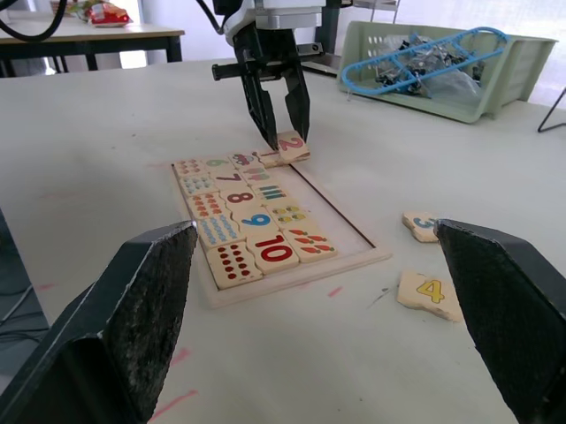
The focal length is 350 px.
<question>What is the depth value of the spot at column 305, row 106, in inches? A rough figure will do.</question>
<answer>The depth is 14 in.</answer>
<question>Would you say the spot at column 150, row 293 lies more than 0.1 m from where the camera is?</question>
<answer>No</answer>
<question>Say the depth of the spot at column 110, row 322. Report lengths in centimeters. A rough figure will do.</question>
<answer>Around 6 cm.</answer>
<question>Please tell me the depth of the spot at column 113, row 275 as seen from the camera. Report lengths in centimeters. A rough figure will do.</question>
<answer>Somewhere near 7 cm.</answer>
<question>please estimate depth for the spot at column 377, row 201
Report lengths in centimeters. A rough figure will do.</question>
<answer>Maybe 30 cm.</answer>
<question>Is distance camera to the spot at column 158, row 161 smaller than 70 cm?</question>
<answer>Yes</answer>
